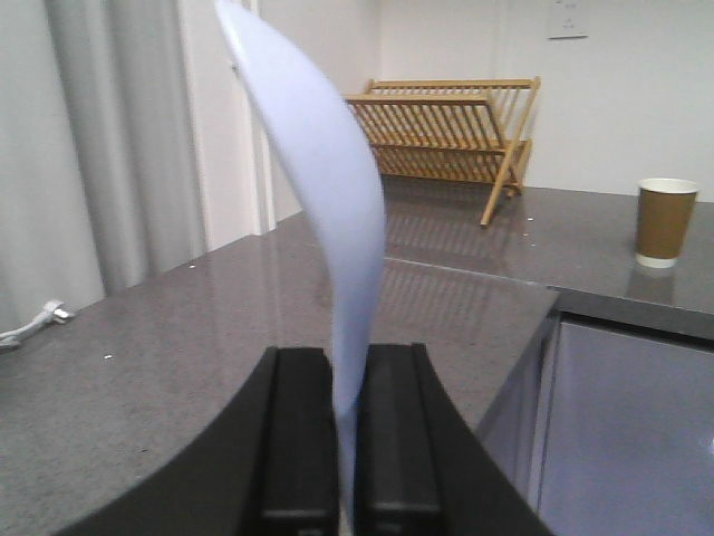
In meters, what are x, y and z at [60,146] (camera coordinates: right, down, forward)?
(-0.413, -0.145, 0.807)

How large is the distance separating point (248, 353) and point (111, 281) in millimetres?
338

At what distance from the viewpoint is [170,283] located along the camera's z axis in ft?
3.141

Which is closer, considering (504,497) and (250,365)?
(504,497)

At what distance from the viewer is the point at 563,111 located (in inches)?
53.12

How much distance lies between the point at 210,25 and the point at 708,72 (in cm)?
102.9

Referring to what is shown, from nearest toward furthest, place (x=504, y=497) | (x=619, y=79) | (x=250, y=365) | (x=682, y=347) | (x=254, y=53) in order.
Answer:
(x=504, y=497) → (x=254, y=53) → (x=250, y=365) → (x=682, y=347) → (x=619, y=79)

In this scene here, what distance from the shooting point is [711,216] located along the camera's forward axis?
3.770ft

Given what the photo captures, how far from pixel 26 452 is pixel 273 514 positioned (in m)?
0.604

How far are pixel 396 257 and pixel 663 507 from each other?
0.586 metres

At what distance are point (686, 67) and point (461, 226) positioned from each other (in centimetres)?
59.7

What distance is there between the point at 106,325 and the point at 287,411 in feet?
2.620

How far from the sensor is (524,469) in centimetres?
90.0

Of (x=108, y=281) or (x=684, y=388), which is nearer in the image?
(x=684, y=388)

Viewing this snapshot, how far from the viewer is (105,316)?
33.15 inches

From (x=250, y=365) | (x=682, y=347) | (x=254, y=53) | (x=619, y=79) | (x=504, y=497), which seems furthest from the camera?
(x=619, y=79)

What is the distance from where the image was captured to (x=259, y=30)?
10.1 cm

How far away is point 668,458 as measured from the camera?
854 millimetres

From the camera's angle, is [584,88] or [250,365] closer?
[250,365]

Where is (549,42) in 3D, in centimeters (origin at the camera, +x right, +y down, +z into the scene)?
(48.8, -48.5, 131.9)

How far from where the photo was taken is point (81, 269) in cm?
86.4

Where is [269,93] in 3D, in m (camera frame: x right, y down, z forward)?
(-0.013, -0.027, 0.096)

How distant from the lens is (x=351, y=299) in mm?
103
